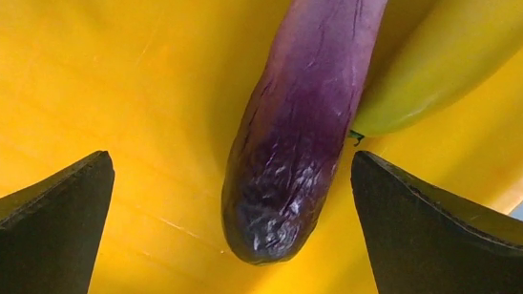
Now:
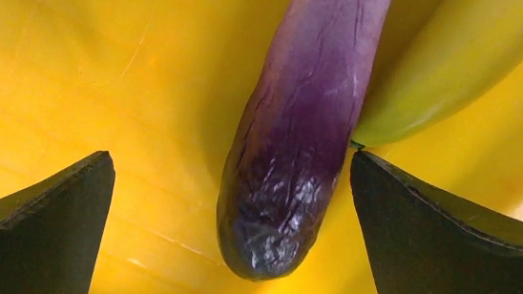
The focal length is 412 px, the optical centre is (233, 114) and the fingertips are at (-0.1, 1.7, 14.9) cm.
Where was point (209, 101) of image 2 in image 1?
[216, 90]
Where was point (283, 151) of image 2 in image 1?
[285, 136]
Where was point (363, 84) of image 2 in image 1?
[362, 74]
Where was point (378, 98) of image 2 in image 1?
[376, 89]
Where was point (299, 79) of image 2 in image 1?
[301, 68]
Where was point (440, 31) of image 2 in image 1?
[436, 25]
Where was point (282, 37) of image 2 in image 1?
[286, 29]
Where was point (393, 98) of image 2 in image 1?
[391, 89]
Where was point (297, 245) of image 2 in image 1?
[297, 229]
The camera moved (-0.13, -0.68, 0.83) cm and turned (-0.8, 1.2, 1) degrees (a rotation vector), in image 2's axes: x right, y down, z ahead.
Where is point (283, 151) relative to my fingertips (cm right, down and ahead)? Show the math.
In image 1: (285, 136)
Lens distortion: small
Without the rotation = (285, 136) rotated by (0.8, -1.2, -1) degrees = (277, 129)
Parallax in y = 129 - 151 = -22 px
Pixels from centre = 129 - 114 = 15 px
Depth = (focal length * move down - pixels from centre * move ahead) / parallax = (412 * (-0.68) - 15 * 0.83) / (-22) = (-280.16 - 12.45) / (-22) = -292.61 / (-22) = 13.3 cm
Right of the camera = (x - centre x) * depth / focal length = (283 - 233) * 13.3 / 412 = 1.6 cm
Down from the camera = (y - centre y) * depth / focal length = (151 - 114) * 13.3 / 412 = 1.2 cm
From the fingertips = (right, down, depth) - fingertips = (1.6, 1.2, 13.3) - (-0.1, 1.7, 14.9) = (1.7, -0.5, -1.6) cm
Would closing now pinch that exact spot? maybe
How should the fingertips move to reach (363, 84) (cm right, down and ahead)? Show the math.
In image 1: (362, 74)
Lens distortion: small
Without the rotation = (362, 74) rotated by (0.8, -1.2, -1) degrees = (352, 66)
Parallax in y = 66 - 84 = -18 px
Pixels from centre = 66 - 114 = -48 px
Depth = (focal length * move down - pixels from centre * move ahead) / parallax = (412 * (-0.68) - (-48) * 0.83) / (-18) = (-280.16 - (-39.84)) / (-18) = -240.32 / (-18) = 13.4 cm
Right of the camera = (x - centre x) * depth / focal length = (363 - 233) * 13.4 / 412 = 4.2 cm
Down from the camera = (y - centre y) * depth / focal length = (84 - 114) * 13.4 / 412 = -1.0 cm
From the fingertips = (right, down, depth) - fingertips = (4.2, -1.0, 13.4) - (-0.1, 1.7, 14.9) = (4.3, -2.7, -1.5) cm
Would closing now pinch that exact spot? no
